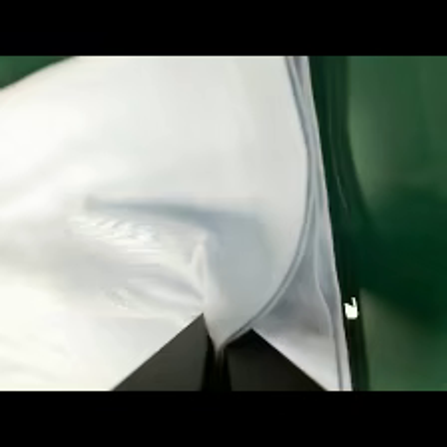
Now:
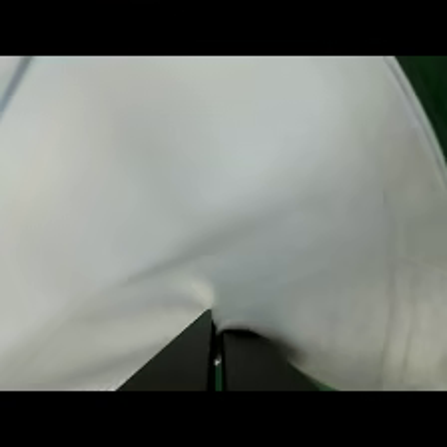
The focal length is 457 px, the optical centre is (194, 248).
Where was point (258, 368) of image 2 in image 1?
on the gripper
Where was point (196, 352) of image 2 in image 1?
on the gripper
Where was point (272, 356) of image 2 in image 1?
on the gripper
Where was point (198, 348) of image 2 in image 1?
on the gripper
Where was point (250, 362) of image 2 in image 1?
on the gripper
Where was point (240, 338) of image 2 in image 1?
on the gripper
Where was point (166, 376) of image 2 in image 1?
on the gripper
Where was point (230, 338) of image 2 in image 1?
on the gripper
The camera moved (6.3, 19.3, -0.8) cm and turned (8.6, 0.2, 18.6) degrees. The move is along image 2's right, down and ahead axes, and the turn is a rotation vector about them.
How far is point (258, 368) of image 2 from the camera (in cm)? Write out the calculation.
Match in image 1: it moves with the camera, so can't triangulate
Depth by eye ≈ 11.8 cm
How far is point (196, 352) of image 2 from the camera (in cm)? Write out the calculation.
Match in image 1: it moves with the camera, so can't triangulate
Depth by eye ≈ 12.9 cm
